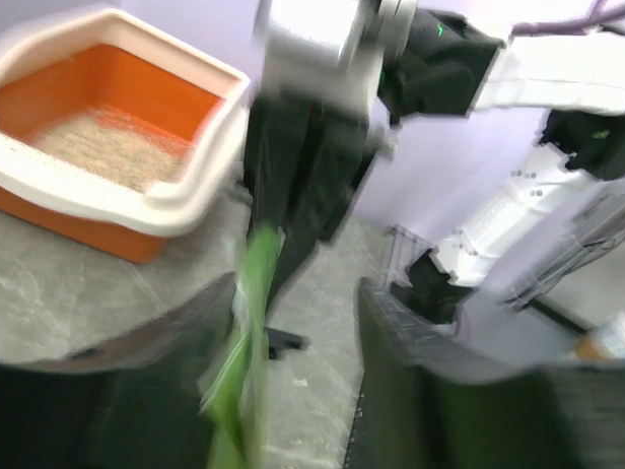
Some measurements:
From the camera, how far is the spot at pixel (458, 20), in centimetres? Roughly 29.3 cm
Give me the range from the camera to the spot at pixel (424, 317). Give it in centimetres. Roughly 56.9 cm
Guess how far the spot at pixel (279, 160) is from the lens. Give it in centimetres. Roughly 20.3 cm
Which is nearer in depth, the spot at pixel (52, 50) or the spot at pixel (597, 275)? The spot at pixel (52, 50)
